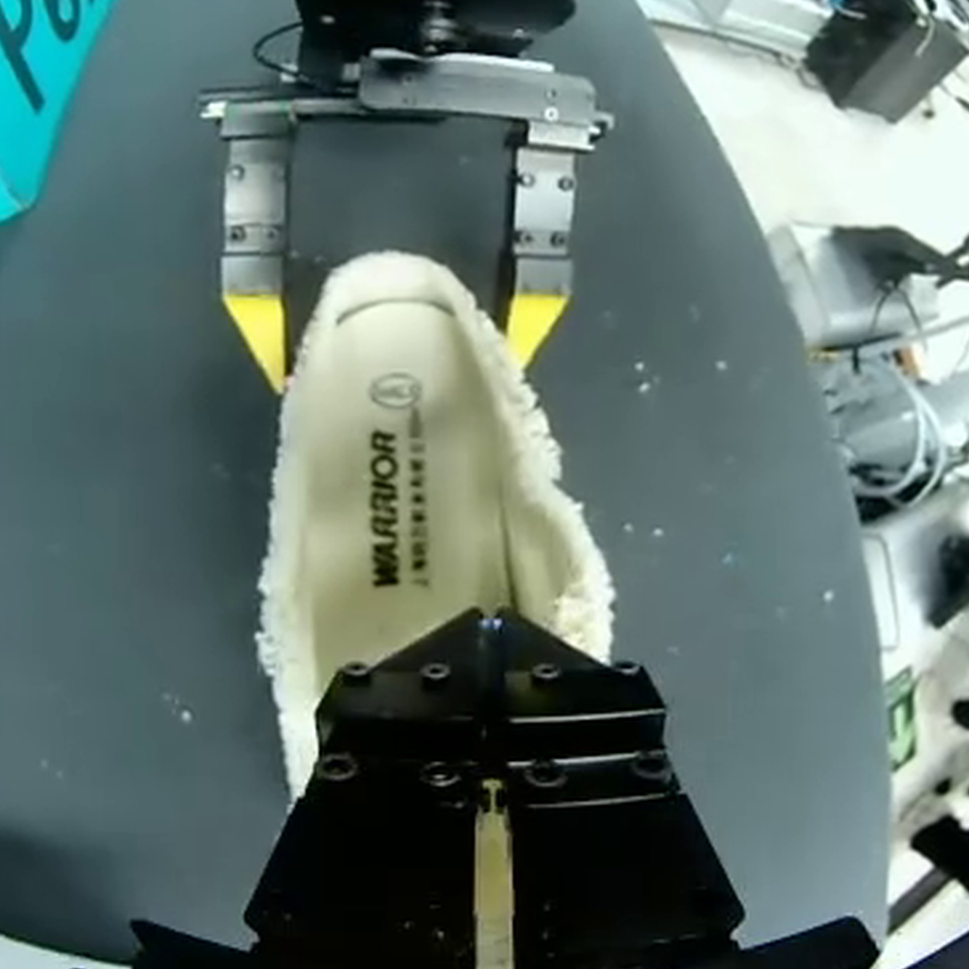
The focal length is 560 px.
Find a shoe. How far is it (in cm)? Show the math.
Location: (423, 484)
Endpoints: (267, 551), (550, 436)
Size in the image = √((550 − 267)² + (551 − 436)²) = 305 px
Real size ≈ 9.1 cm
Depth = focal length × real size ÷ size in the image = 560 × 9.1 ÷ 305 = 16.7 cm
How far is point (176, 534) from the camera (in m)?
0.187
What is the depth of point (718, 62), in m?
1.467
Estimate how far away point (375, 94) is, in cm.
14.8
